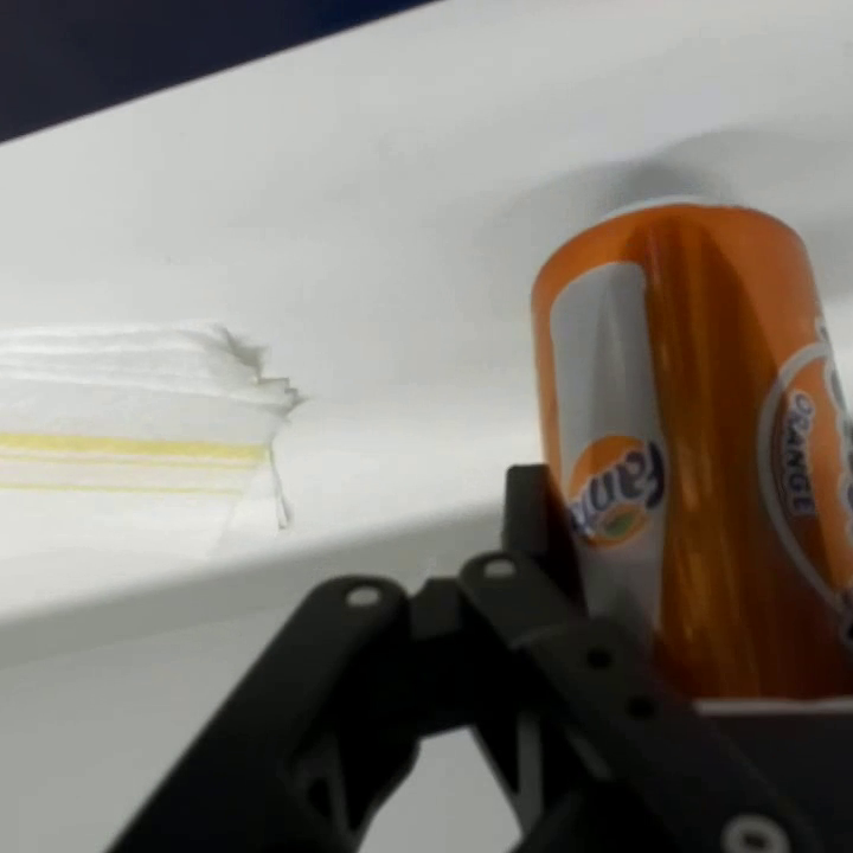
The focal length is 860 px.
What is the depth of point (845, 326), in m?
0.26
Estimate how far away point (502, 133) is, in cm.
16.4
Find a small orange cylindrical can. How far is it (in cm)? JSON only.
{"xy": [707, 391], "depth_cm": 13.9}
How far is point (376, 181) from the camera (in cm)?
17.1
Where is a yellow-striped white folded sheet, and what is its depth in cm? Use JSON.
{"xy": [21, 475], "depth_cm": 26.0}
